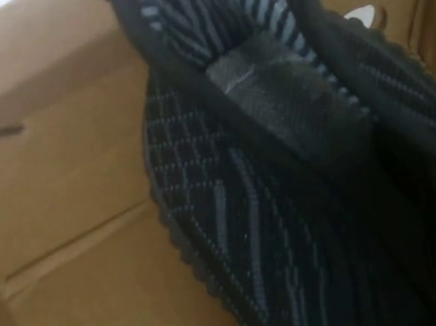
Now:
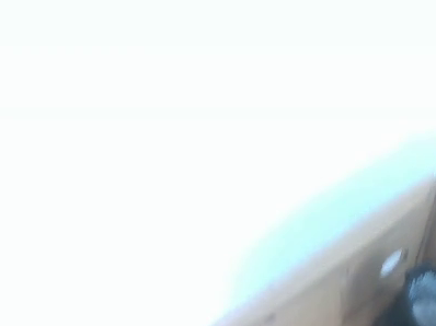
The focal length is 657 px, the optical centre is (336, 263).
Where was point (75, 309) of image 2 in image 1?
out of view
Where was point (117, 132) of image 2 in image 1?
out of view
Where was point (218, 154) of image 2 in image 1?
out of view
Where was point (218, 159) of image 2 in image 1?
out of view
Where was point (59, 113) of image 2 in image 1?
out of view
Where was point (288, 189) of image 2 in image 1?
out of view
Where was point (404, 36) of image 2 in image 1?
out of view
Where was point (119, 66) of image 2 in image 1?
out of view
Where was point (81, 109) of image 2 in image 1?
out of view
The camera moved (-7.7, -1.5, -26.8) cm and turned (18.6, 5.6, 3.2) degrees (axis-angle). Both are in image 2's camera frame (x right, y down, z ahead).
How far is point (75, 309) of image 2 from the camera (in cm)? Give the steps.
In image 1: out of view, so can't triangulate
Depth ≈ 57.4 cm
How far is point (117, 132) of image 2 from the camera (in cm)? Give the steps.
In image 1: out of view, so can't triangulate
Depth ≈ 67.7 cm
